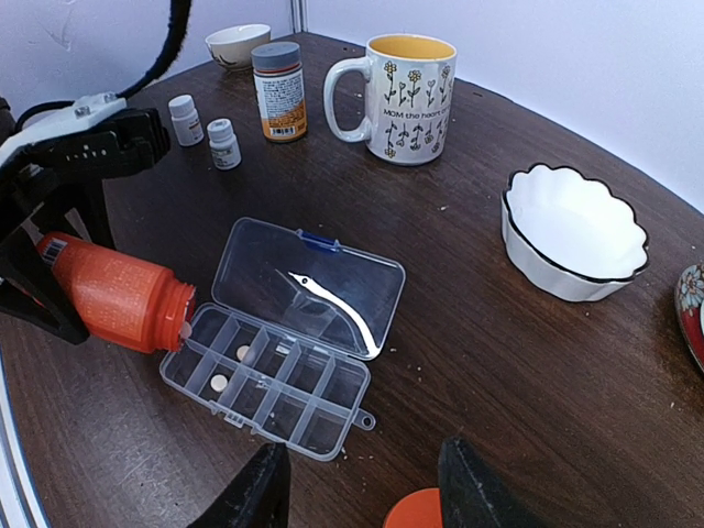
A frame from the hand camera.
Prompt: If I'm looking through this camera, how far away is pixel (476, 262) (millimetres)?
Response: 295

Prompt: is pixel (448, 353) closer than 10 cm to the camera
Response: No.

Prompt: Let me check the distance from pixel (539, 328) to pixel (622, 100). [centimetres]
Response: 37.4

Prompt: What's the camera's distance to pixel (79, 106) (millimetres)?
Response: 121

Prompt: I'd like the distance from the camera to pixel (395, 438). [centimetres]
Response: 20.7

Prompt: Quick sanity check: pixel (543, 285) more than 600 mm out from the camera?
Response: No.

